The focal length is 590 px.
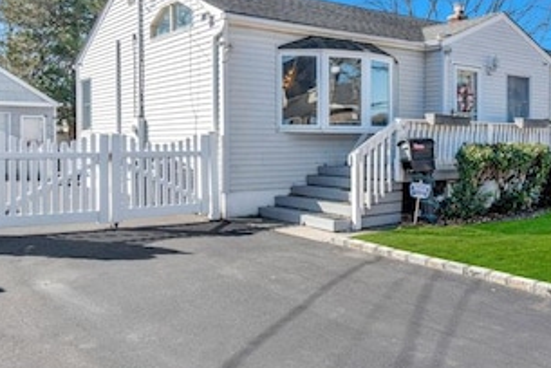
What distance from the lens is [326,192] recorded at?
36.9 ft

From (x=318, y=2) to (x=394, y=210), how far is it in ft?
22.5

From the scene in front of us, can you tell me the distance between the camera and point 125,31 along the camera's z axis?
15418 millimetres

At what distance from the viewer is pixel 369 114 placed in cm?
1274

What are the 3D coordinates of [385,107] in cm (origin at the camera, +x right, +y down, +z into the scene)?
(253, -173, 1314)

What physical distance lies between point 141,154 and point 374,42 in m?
5.85

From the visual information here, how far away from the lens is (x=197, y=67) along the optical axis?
12307 mm

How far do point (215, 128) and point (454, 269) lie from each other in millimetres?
6054

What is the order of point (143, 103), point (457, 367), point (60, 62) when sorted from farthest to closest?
point (60, 62) > point (143, 103) > point (457, 367)

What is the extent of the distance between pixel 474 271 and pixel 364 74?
675 centimetres

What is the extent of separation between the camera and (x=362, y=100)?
1260cm

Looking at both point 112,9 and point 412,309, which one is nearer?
point 412,309

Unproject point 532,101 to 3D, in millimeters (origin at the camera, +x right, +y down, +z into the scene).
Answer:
(7245, -2325, 15853)

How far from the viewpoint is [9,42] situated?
32.8 metres

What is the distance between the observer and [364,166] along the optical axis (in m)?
9.93

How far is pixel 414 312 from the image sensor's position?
5301 millimetres

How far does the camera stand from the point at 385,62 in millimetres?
12836

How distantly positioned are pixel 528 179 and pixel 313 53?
16.9ft

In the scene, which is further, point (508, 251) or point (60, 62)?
point (60, 62)

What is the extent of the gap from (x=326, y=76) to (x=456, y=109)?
3941mm

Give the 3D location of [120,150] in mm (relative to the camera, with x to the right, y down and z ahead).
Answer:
(-2515, -543, 10180)

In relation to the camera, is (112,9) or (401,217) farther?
(112,9)

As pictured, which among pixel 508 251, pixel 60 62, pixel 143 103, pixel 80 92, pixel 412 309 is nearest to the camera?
pixel 412 309
